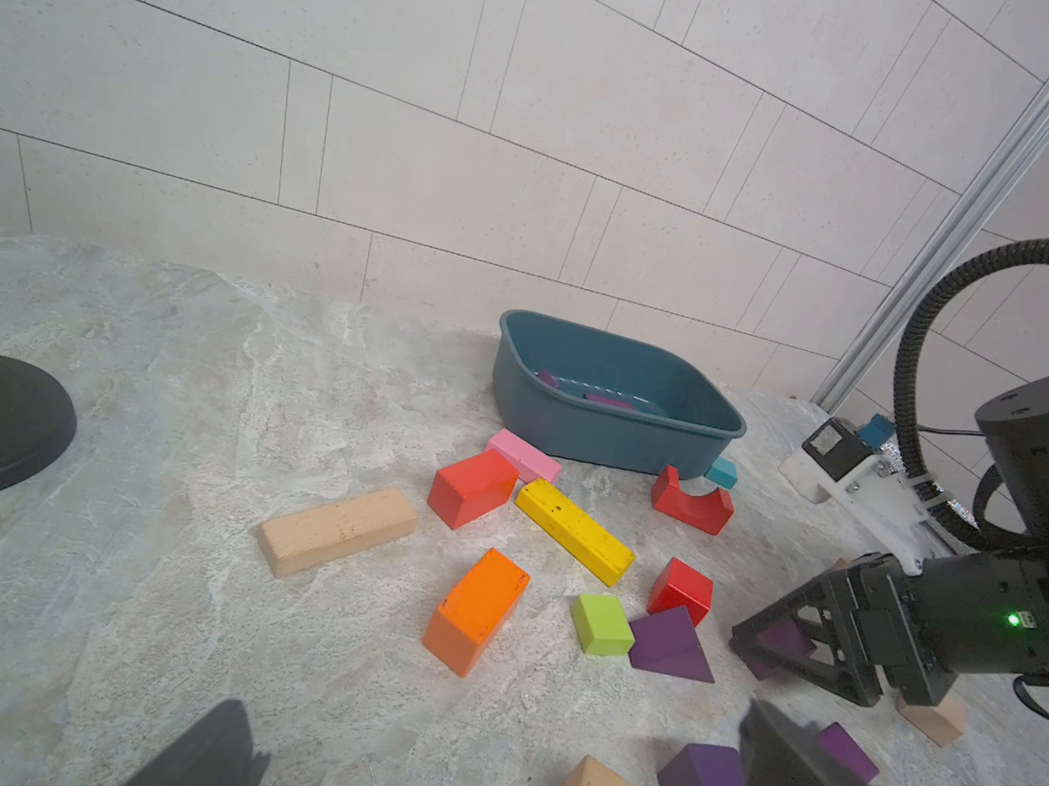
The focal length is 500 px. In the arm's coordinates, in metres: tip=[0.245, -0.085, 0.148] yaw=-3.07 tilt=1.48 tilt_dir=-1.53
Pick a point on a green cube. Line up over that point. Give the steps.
Green cube: pixel (600, 620)
Going straight down, the gripper lands: below the picture
Error right in the picture ≈ 0.114 m
Error up in the picture ≈ 0.153 m
Picture right, in the arm's axes = (cos(yaw), sin(yaw)) = (cos(-3.07), sin(-3.07)) = (-0.997, -0.072)
Picture up, in the arm's axes = (-sin(yaw), cos(yaw)) = (0.072, -0.997)
Move = error right · picture right + error up · picture up = 0.114 · (-0.997, -0.072) + 0.153 · (0.072, -0.997) = (-0.103, -0.161) m
Goal = tip + move = (0.245, -0.085) + (-0.103, -0.161) = (0.142, -0.246) m
Length of the move = √((-0.103)² + (-0.161)²) = 0.191 m
Lined up before the move (within 0.02 m)? 0.191 ≥ 0.02, so no
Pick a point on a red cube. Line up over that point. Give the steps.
Red cube: pixel (680, 589)
Going straight down, the gripper lands: below the picture
Error right in the picture ≈ 0.176 m
Error up in the picture ≈ 0.186 m
Picture right, in the arm's axes = (cos(yaw), sin(yaw)) = (cos(-3.07), sin(-3.07)) = (-0.997, -0.072)
Picture up, in the arm's axes = (-sin(yaw), cos(yaw)) = (0.072, -0.997)
Move = error right · picture right + error up · picture up = 0.176 · (-0.997, -0.072) + 0.186 · (0.072, -0.997) = (-0.162, -0.198) m
Goal = tip + move = (0.245, -0.085) + (-0.162, -0.198) = (0.083, -0.283) m
Length of the move = √((-0.162)² + (-0.198)²) = 0.256 m
Lined up before the move (within 0.02 m)? 0.256 ≥ 0.02, so no
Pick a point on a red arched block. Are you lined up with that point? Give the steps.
Red arched block: pixel (706, 511)
Going straight down, the gripper lands: below the picture
Error right in the picture ≈ 0.251 m
Error up in the picture ≈ 0.305 m
Picture right, in the arm's axes = (cos(yaw), sin(yaw)) = (cos(-3.07), sin(-3.07)) = (-0.997, -0.072)
Picture up, in the arm's axes = (-sin(yaw), cos(yaw)) = (0.072, -0.997)
Move = error right · picture right + error up · picture up = 0.251 · (-0.997, -0.072) + 0.305 · (0.072, -0.997) = (-0.228, -0.322) m
Goal = tip + move = (0.245, -0.085) + (-0.228, -0.322) = (0.017, -0.407) m
Length of the move = √((-0.228)² + (-0.322)²) = 0.395 m
Lined up (within 0.02 m)? 0.395 ≥ 0.02, so no
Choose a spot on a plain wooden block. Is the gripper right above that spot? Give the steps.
Plain wooden block: pixel (314, 535)
Going straight down, the gripper lands: below the picture
Error right in the picture ≈ -0.068 m
Error up in the picture ≈ 0.162 m
Picture right, in the arm's axes = (cos(yaw), sin(yaw)) = (cos(-3.07), sin(-3.07)) = (-0.997, -0.072)
Picture up, in the arm's axes = (-sin(yaw), cos(yaw)) = (0.072, -0.997)
Move = error right · picture right + error up · picture up = -0.068 · (-0.997, -0.072) + 0.162 · (0.072, -0.997) = (0.079, -0.157) m
Goal = tip + move = (0.245, -0.085) + (0.079, -0.157) = (0.324, -0.242) m
Length of the move = √(0.079² + (-0.157)²) = 0.176 m
Lined up (within 0.02 m)? 0.176 ≥ 0.02, so no
